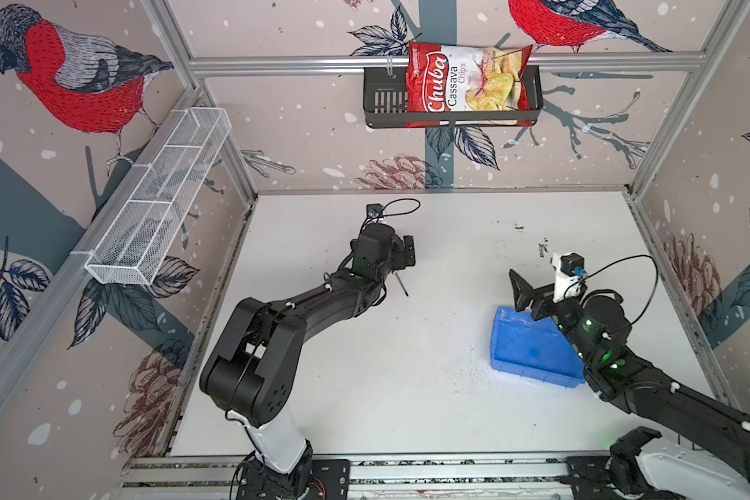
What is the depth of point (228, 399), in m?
0.47
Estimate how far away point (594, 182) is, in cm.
126.0
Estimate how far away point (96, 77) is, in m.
0.72
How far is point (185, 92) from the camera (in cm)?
95.5
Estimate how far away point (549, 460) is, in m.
0.78
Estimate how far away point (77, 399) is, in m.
0.66
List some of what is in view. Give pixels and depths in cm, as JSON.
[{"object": "white wire mesh shelf", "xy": [131, 249], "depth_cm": 70.9}]
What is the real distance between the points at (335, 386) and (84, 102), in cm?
70.0
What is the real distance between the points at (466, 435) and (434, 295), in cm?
32.0
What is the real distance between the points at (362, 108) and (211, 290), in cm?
62.9
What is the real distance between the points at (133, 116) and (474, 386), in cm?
88.3
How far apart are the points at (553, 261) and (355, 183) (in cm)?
73.0
